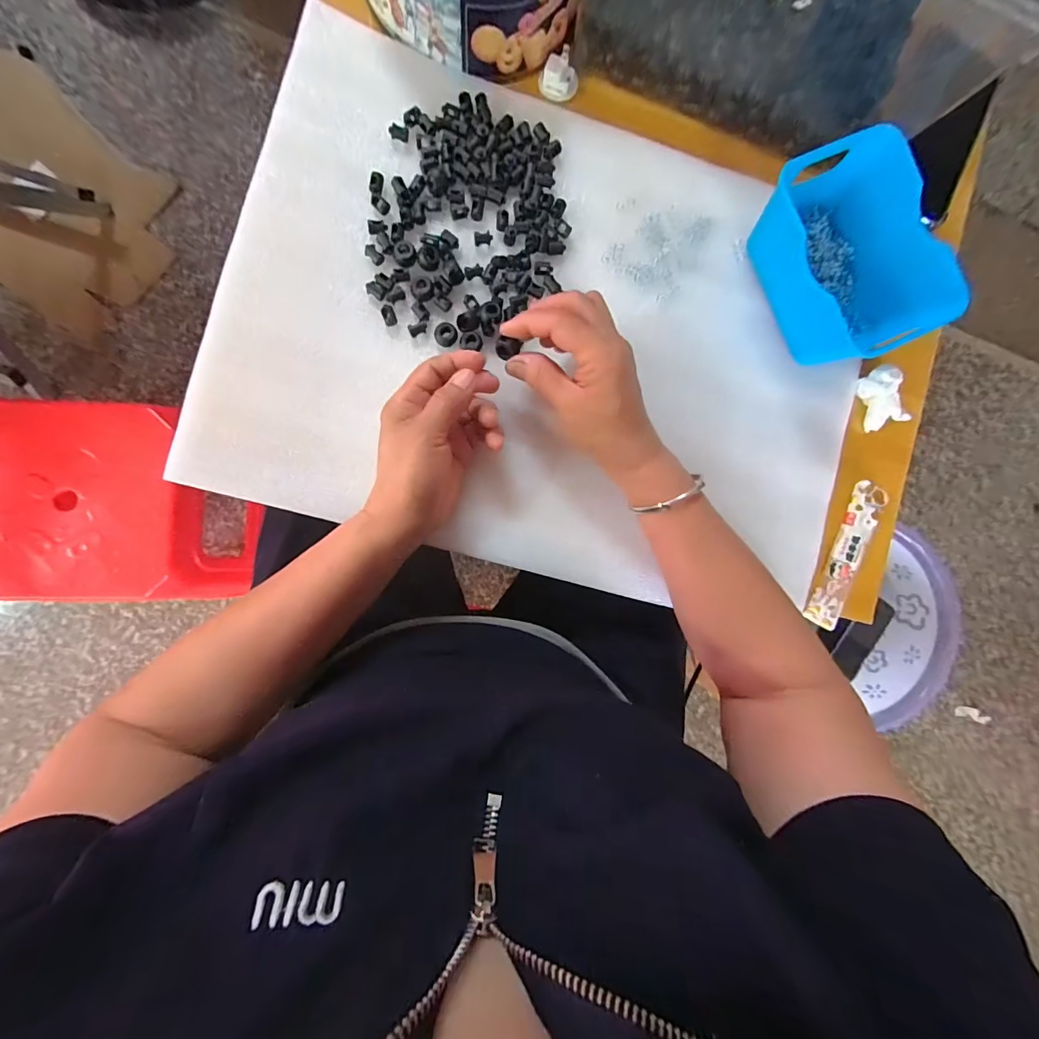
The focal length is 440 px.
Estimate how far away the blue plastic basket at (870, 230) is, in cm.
34.1
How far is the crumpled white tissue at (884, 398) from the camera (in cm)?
38.6
